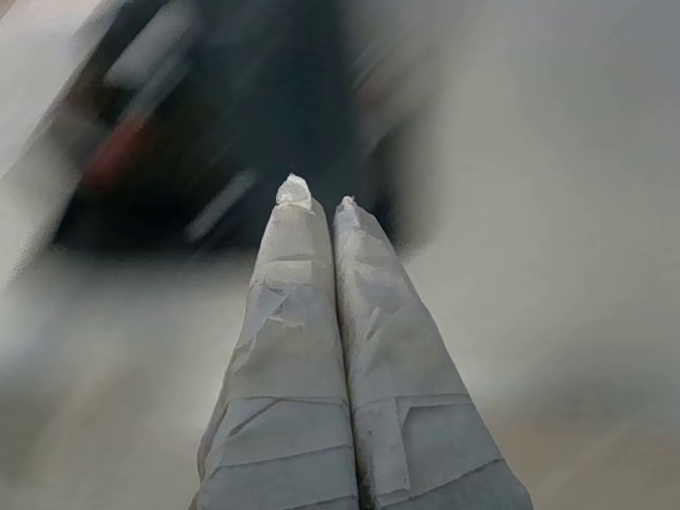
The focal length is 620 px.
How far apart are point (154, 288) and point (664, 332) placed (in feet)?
1.28

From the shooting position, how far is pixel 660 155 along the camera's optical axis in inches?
21.13

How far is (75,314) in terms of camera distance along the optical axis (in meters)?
0.51

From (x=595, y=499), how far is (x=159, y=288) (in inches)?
14.31

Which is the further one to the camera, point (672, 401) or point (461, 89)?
point (461, 89)

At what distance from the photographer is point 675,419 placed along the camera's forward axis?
0.41m

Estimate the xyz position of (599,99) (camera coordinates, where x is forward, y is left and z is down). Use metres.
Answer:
(0.586, -0.234, -0.141)

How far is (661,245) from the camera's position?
48.4 cm

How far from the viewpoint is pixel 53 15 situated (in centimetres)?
85.0

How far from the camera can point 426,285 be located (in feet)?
1.61

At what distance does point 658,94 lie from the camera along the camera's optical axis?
1.896ft

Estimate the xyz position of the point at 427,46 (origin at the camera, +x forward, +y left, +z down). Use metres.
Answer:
(0.676, -0.092, -0.224)

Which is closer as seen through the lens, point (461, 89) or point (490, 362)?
point (490, 362)

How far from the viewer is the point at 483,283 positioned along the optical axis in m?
0.48

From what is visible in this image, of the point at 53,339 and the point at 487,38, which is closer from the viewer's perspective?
the point at 53,339

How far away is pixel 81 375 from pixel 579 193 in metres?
0.43

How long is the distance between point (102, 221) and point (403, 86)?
332 mm

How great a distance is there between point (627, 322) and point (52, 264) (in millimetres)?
482

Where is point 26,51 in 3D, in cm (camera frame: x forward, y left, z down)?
(79.6, 42.7, -27.7)

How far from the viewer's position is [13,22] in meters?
0.85

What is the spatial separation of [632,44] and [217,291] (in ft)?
1.52
